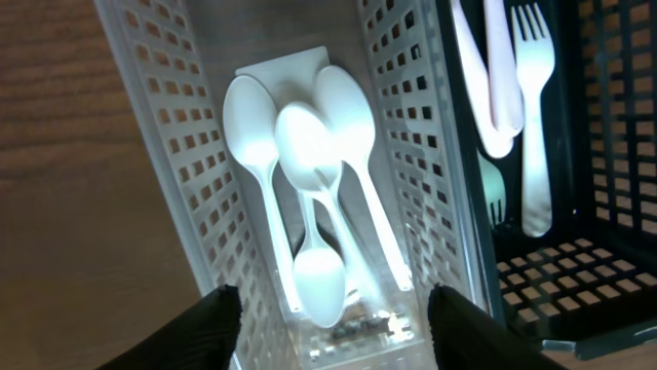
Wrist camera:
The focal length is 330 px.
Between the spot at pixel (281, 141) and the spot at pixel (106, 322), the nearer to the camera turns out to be the spot at pixel (281, 141).
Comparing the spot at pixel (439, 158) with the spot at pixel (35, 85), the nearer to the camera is the spot at pixel (439, 158).
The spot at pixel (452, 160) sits 14.6 cm from the camera.
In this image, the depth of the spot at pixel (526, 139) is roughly 22.5 cm.
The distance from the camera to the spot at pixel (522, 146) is 22.9 cm.
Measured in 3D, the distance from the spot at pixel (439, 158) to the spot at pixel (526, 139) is 11.2 cm.
